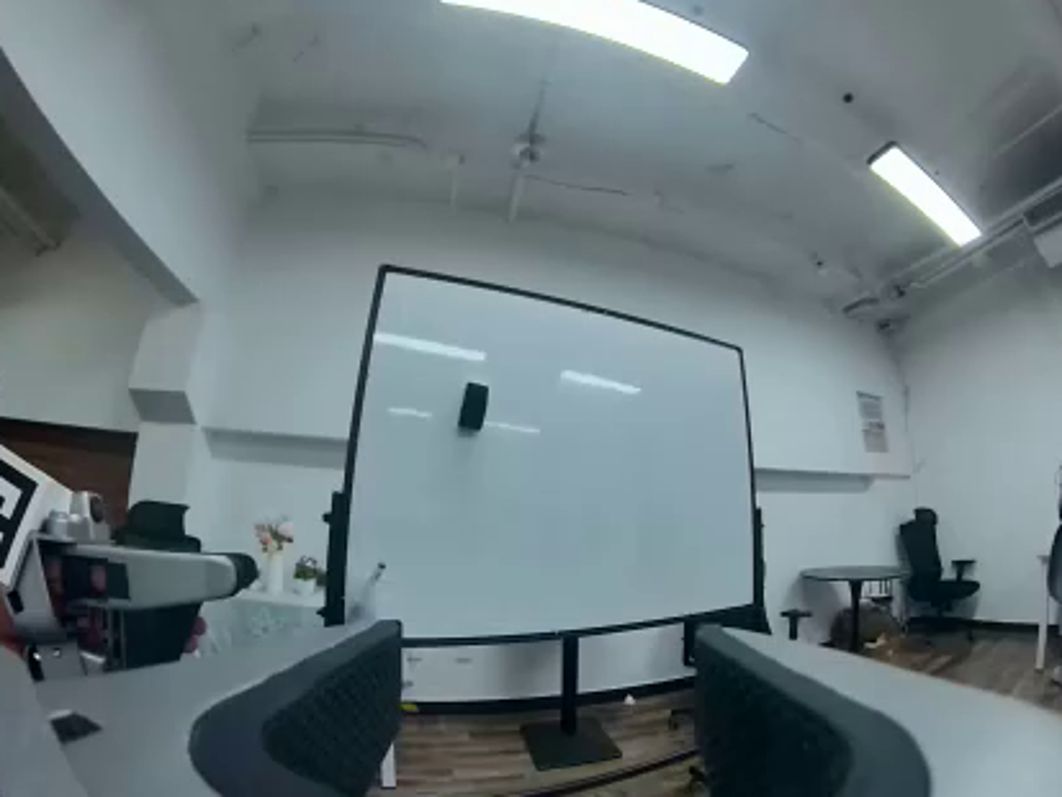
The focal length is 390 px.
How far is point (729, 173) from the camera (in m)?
2.210
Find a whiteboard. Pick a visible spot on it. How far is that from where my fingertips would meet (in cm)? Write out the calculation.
Where the fingertips would meet: at (518, 620), depth ≈ 10.7 cm
Whiteboard: at (551, 479), depth ≈ 96.7 cm
Ahead = object depth - fingertip depth = 96.7 - 10.7 = 86.0 cm
Right of the fingertips ≈ 3.0 cm
Down from the fingertips ≈ 5.1 cm
Straight-line distance = √(ahead² + right² + down²) = √(86.0² + 3.0² + 5.1²) = 86.2 cm
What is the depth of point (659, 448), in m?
1.103
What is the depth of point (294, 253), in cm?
206.3
